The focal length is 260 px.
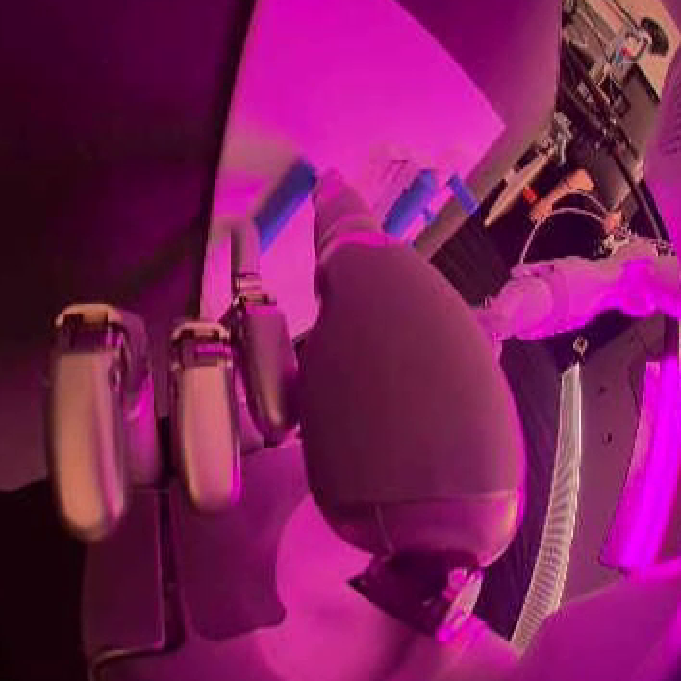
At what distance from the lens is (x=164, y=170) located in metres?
0.081

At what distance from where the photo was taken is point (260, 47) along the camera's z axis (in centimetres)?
6.3

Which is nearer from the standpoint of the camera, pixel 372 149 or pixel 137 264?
pixel 137 264

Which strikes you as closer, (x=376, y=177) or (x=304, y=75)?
(x=304, y=75)

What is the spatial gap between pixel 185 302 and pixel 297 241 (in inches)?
3.62

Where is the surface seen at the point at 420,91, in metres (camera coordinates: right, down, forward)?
(0.057, -0.126, 0.132)

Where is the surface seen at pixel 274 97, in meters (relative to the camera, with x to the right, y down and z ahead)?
(-0.025, -0.079, 0.083)

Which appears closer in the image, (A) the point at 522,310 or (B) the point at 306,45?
(B) the point at 306,45

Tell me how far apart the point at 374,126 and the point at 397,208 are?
0.076m

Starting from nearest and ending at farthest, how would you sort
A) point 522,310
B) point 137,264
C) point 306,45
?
point 306,45 < point 137,264 < point 522,310

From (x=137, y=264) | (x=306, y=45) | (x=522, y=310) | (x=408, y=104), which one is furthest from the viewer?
(x=522, y=310)

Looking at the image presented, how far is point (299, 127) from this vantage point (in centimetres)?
10.5

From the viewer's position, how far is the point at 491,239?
180.6cm

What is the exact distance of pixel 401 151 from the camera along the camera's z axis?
0.176m

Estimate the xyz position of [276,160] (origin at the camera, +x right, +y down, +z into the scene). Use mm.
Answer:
(-31, -72, 113)

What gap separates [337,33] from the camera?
0.246 ft

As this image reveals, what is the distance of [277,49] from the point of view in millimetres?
67

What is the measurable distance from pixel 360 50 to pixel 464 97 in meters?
0.137

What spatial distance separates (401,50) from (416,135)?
7.7cm

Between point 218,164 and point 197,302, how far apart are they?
4.07 inches

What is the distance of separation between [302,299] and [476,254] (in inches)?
72.85

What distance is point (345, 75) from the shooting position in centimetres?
9.5

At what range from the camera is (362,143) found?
14.3 centimetres
